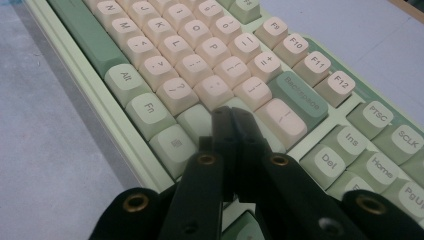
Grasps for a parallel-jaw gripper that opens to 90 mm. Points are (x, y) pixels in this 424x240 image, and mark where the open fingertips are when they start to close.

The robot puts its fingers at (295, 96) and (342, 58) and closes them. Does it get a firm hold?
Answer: Yes

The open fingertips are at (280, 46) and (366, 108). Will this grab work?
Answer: No

